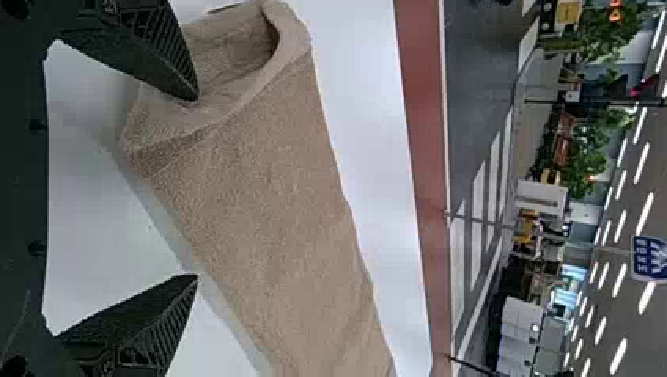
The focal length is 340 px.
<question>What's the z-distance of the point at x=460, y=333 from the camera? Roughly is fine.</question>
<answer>5.7 m.</answer>
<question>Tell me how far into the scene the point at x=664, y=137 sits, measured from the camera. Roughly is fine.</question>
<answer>7.6 m.</answer>
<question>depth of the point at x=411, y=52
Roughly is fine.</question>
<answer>2.4 m.</answer>
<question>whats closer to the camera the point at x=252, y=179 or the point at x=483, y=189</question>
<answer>The point at x=252, y=179.</answer>
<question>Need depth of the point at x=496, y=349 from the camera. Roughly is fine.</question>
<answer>8.2 m.</answer>
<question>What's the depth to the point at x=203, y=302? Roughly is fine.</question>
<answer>0.3 m.</answer>
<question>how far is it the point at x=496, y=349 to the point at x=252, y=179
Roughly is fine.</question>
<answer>9.7 m.</answer>
